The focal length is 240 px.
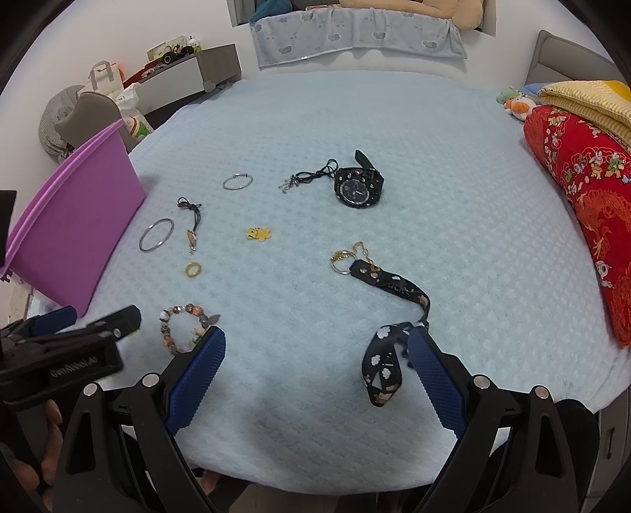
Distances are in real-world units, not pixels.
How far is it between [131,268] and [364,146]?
0.46 metres

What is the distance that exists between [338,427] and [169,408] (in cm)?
16.1

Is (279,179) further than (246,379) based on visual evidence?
Yes

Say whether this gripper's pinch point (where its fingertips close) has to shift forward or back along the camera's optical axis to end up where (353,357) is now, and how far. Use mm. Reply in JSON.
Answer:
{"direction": "forward", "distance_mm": 81}

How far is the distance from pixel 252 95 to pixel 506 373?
106.3 centimetres

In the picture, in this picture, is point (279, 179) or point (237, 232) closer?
point (237, 232)

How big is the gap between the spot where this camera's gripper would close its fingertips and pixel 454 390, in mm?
78

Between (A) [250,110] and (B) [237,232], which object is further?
(A) [250,110]

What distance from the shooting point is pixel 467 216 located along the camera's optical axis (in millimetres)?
297

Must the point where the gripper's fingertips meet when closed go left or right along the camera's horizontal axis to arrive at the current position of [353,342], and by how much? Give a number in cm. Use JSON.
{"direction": "right", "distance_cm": 3.3}

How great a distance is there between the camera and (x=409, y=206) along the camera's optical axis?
0.31 metres

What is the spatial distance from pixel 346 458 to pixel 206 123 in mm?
866

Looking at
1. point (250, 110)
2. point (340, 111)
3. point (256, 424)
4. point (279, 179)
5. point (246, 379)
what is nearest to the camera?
point (256, 424)

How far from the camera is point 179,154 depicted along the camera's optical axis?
50.6cm

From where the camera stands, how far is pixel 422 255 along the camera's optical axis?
266mm

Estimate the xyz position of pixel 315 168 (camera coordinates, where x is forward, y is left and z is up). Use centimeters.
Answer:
(37.9, 0.2, 16.9)

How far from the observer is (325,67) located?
38.14 inches

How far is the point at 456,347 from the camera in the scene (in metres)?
0.20

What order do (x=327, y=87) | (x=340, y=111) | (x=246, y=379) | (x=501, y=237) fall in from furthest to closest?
(x=327, y=87), (x=340, y=111), (x=501, y=237), (x=246, y=379)

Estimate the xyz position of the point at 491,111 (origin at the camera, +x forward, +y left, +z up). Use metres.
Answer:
(0.596, -0.671, 0.610)

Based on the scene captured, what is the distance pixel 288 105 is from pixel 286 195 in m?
0.46

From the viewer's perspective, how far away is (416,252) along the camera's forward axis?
0.885 feet

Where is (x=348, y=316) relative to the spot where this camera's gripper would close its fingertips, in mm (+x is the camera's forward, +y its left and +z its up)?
(105, -30, -9)

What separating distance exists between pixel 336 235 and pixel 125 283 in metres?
0.32

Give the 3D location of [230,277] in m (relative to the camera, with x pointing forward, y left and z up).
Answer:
(0.272, 0.101, -0.009)

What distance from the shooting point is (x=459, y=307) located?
0.740ft

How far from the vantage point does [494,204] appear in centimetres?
30.8
